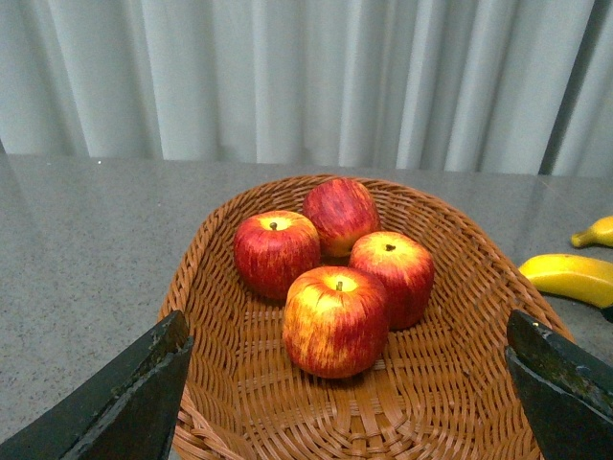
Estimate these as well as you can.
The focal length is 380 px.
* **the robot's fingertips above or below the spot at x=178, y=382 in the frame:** above
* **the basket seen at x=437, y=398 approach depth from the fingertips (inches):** 3.2
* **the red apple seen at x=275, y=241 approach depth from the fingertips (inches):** 6.8
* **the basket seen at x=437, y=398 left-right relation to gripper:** right
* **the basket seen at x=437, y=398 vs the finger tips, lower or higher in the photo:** lower
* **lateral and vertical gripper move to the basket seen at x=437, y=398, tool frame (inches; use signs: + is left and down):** [-3.0, 5.6]
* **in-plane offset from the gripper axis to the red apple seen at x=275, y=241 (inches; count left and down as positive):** [1.3, 3.2]
